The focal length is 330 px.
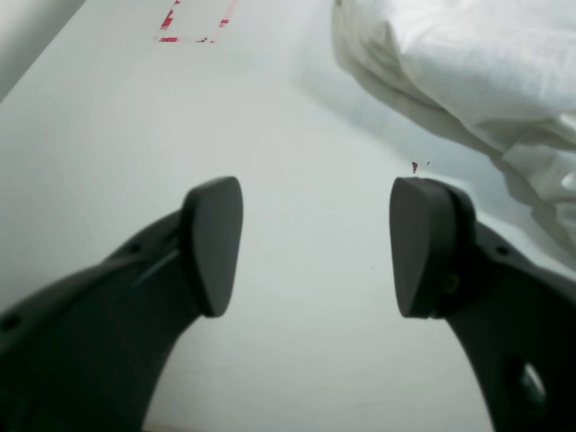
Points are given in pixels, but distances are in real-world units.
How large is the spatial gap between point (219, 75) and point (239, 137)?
98 mm

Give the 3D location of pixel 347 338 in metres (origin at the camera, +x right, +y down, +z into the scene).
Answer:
(0.038, 0.077, 0.201)

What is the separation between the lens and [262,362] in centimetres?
20.5

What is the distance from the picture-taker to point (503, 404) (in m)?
0.065

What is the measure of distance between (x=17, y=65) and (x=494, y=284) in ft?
2.584

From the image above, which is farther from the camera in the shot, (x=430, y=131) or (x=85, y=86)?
(x=85, y=86)

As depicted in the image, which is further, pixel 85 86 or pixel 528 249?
pixel 85 86

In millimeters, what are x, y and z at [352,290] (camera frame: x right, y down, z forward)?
(44, 50, 215)

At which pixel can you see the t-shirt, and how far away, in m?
(534, 90), 0.193 m

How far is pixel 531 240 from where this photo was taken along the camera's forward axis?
20.5 centimetres

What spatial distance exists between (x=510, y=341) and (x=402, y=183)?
0.051 m

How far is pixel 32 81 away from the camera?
42.1cm

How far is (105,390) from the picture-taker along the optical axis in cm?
6.6

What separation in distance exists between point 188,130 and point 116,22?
255mm

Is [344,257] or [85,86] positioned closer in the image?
[344,257]

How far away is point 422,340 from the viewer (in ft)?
0.623

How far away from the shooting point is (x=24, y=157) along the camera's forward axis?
1.152 feet

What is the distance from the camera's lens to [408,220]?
0.091 meters
